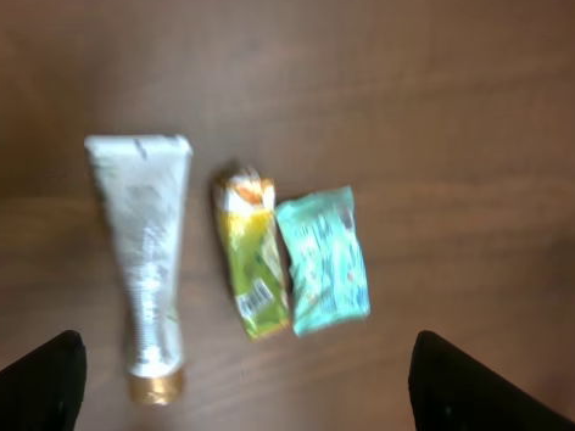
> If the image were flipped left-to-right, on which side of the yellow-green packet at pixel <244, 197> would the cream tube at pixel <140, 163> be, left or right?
right
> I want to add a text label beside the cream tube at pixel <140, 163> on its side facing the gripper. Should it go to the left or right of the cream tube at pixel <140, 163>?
right
